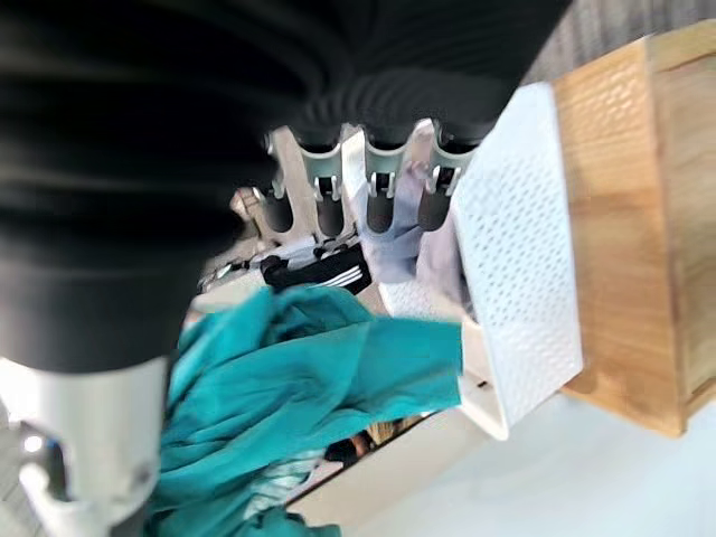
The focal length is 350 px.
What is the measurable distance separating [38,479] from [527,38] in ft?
0.382

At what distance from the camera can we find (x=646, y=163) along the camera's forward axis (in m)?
0.272

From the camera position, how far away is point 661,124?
25.6 cm

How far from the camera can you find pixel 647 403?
0.363 metres

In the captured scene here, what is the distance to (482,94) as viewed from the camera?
0.073 metres

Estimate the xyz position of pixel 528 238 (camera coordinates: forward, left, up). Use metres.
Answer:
(0.323, -0.171, 0.043)

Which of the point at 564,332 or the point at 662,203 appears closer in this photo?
the point at 662,203

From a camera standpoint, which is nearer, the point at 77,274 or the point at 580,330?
the point at 77,274

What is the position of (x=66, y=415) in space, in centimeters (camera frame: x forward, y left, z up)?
(6.0, 4.7, -2.2)

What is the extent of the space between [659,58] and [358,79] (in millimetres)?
305

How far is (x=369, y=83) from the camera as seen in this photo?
64 millimetres

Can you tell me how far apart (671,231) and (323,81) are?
352 mm

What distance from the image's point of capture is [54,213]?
0.047 metres

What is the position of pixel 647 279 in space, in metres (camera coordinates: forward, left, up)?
(0.310, -0.269, 0.006)

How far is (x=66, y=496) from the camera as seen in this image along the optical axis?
0.217 ft

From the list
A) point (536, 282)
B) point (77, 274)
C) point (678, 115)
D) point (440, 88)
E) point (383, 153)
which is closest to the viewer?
point (77, 274)

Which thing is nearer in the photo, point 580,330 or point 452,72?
point 452,72

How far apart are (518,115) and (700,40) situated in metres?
0.130

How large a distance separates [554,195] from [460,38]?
0.323 meters

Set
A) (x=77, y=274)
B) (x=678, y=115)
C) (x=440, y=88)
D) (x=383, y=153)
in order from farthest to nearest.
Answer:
(x=678, y=115)
(x=383, y=153)
(x=440, y=88)
(x=77, y=274)

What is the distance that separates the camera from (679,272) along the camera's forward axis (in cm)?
30.1

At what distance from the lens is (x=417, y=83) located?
0.067 metres

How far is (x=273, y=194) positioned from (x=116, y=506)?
0.119 m
